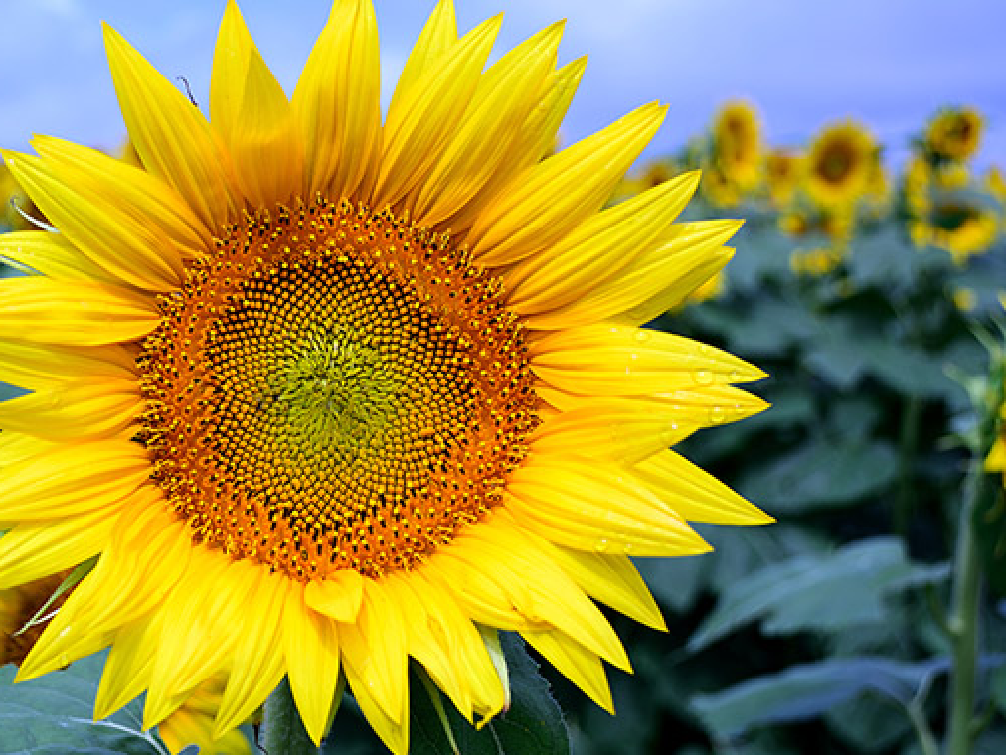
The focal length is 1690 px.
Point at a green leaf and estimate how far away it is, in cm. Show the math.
Location: (818, 591)
Endpoints: (688, 642), (947, 565)
Apparent size = √((947 − 688)² + (642 − 565)²) = 270 px
True size ≈ 18.0 cm
Depth = focal length × true size ÷ apparent size = 1690 × 18.0 ÷ 270 = 112.7 cm
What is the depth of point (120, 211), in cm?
63.7
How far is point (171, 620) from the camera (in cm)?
63.1
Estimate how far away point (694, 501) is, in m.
0.637
